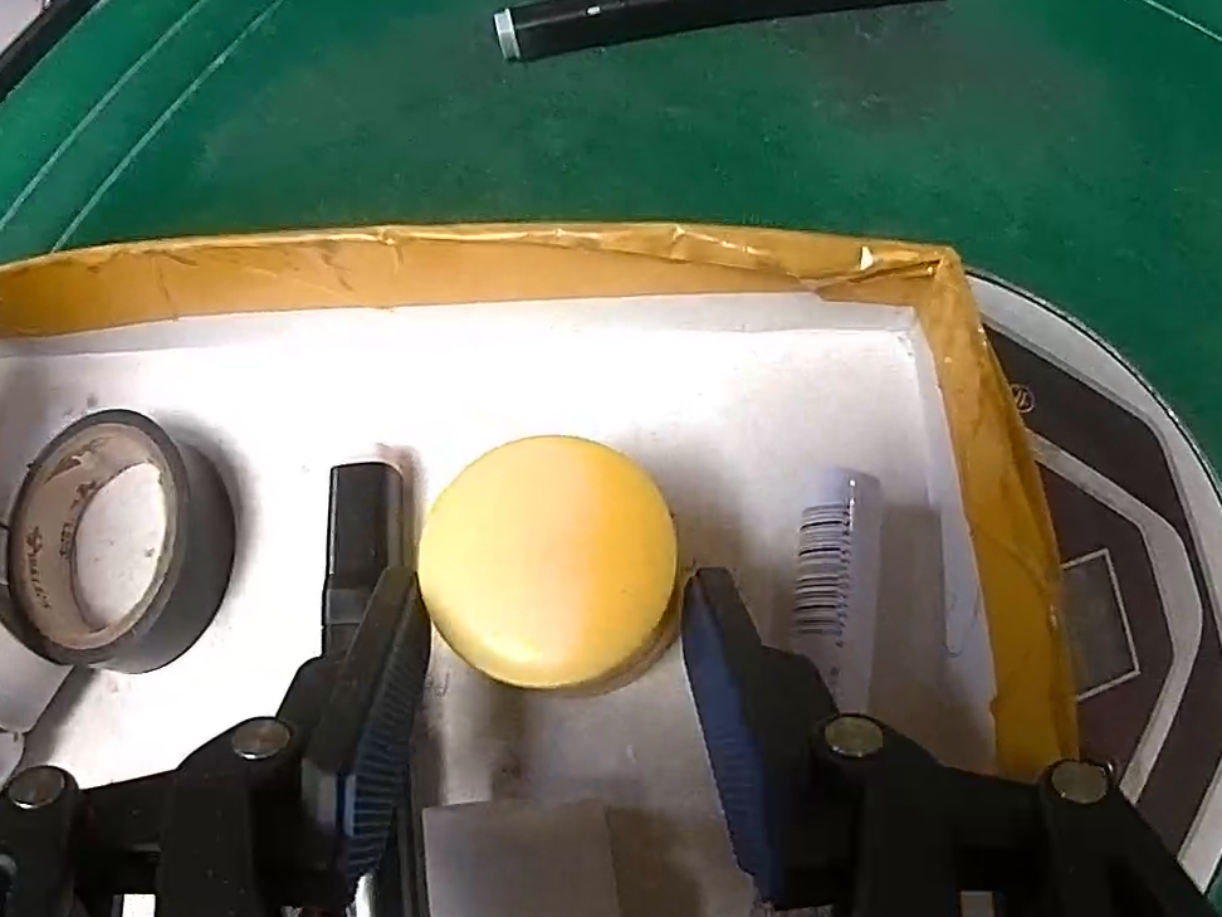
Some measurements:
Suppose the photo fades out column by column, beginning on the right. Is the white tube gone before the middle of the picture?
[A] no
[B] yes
B
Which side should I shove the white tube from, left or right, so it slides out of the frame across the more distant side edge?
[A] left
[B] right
B
